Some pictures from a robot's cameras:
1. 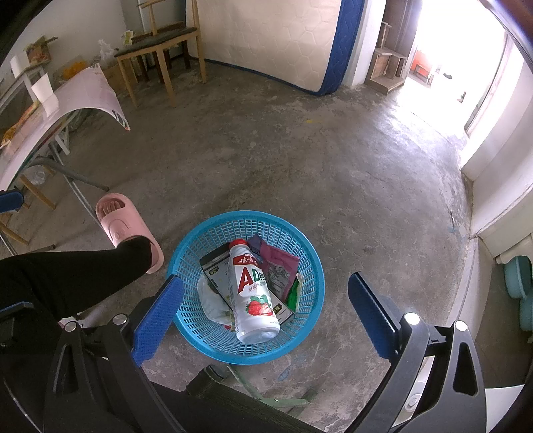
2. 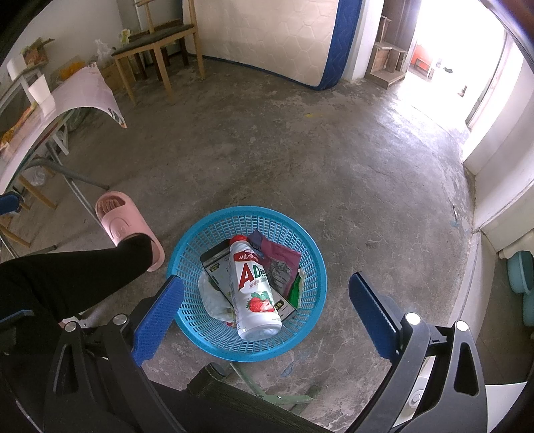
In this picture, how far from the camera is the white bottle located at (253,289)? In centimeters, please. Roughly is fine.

29 centimeters

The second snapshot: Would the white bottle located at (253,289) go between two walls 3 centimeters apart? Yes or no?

no

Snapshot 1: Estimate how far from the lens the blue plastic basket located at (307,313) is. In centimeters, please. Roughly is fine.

30 centimeters

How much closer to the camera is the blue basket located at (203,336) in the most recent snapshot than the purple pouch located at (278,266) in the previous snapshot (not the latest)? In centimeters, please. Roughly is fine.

11 centimeters

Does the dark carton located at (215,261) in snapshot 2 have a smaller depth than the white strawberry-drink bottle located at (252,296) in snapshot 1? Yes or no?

no

